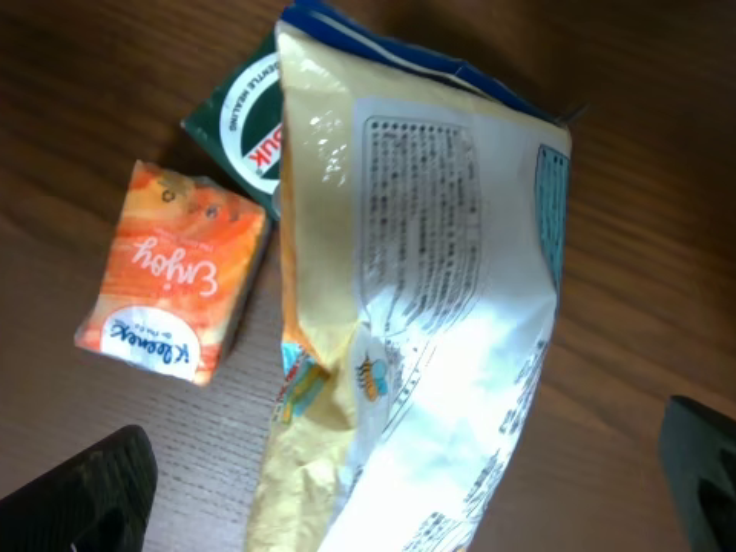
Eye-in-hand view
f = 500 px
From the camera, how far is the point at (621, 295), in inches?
8.4
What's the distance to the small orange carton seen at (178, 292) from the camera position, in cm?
17.9
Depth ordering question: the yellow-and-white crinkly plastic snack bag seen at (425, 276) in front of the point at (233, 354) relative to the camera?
Yes
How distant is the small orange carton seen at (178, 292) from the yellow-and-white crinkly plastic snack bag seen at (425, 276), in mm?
99
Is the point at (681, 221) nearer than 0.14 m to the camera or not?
No
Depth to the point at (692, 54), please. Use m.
0.209
